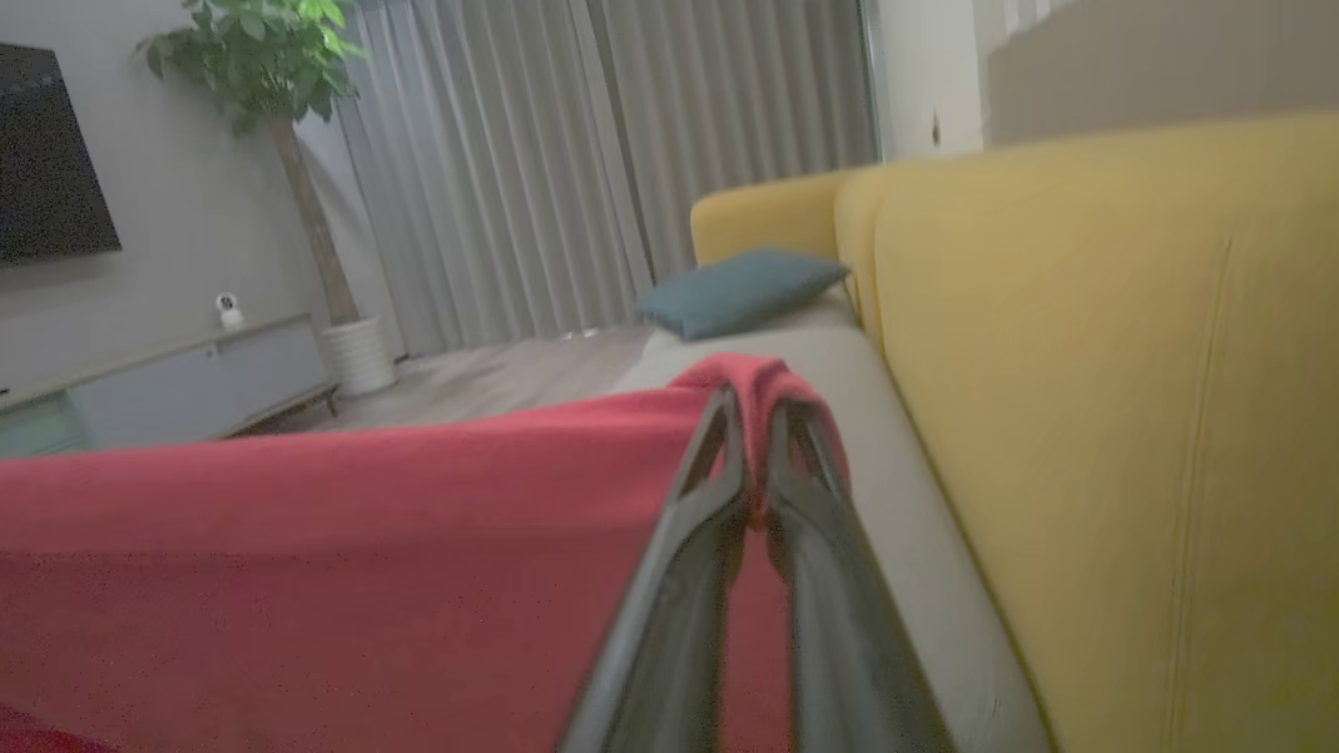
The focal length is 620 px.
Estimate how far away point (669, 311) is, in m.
1.577
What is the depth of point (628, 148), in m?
3.491
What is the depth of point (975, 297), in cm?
55.4
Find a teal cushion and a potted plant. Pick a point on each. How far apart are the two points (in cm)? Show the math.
Teal cushion: pixel (739, 293), depth ≈ 153.3 cm
Potted plant: pixel (264, 45), depth ≈ 263.6 cm
Difference in the image plane ≈ 242.8 cm
Depth difference = 263.6 - 153.3 = 110.3 cm
Total distance = √(difference in the image plane² + depth difference²) = √(242.8² + 110.3²) = 266.7 cm
